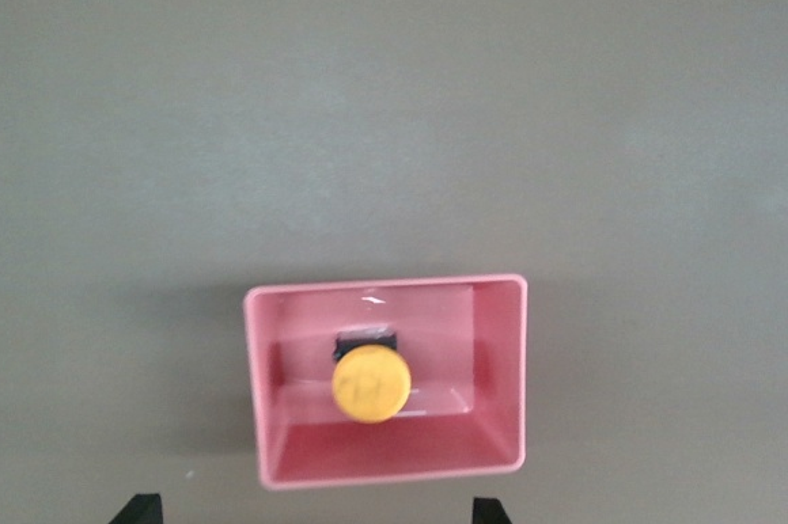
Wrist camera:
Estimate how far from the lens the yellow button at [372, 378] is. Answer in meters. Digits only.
0.260
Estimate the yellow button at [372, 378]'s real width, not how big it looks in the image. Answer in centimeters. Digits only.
3.9
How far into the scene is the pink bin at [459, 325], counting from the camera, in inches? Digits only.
13.6
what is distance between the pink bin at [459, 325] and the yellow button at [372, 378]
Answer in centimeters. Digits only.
10.7
